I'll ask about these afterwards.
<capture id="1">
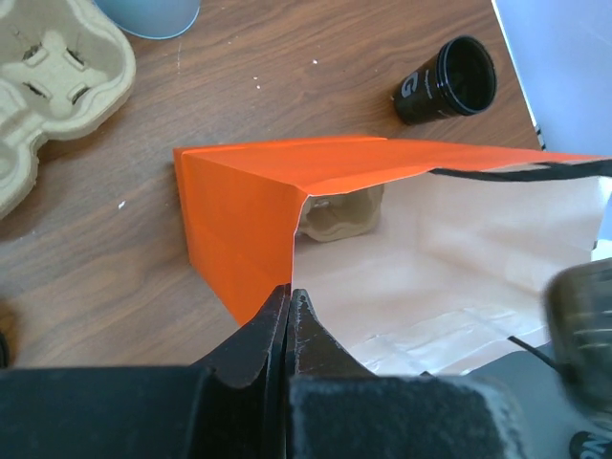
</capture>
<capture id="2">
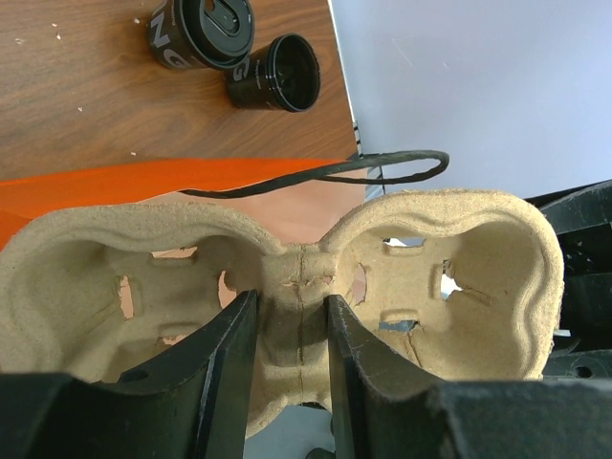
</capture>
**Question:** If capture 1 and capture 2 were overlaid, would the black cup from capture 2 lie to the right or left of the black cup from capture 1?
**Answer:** left

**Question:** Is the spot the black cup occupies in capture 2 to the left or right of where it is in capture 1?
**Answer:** left

